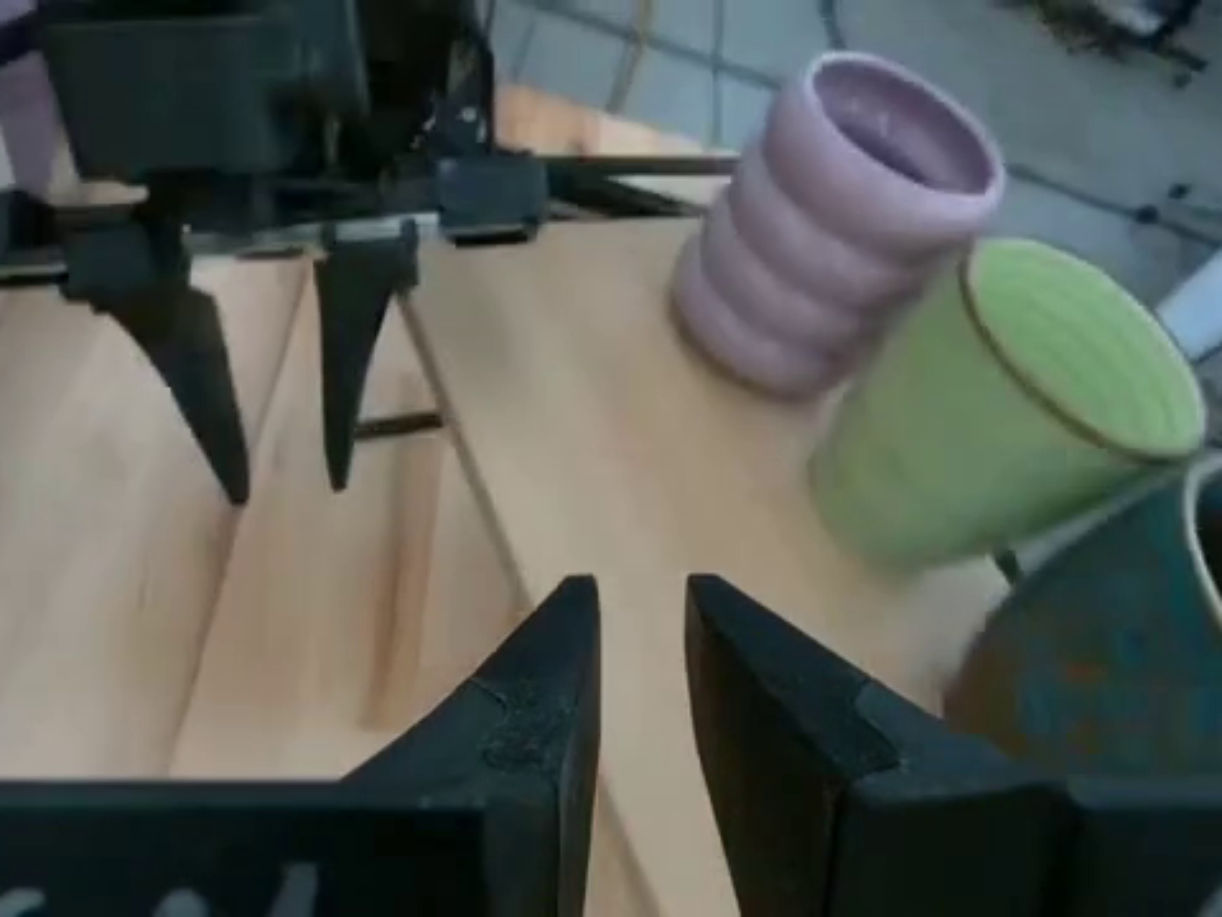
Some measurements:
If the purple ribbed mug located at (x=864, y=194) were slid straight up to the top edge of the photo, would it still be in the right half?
yes
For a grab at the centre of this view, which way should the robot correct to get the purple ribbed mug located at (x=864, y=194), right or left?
right
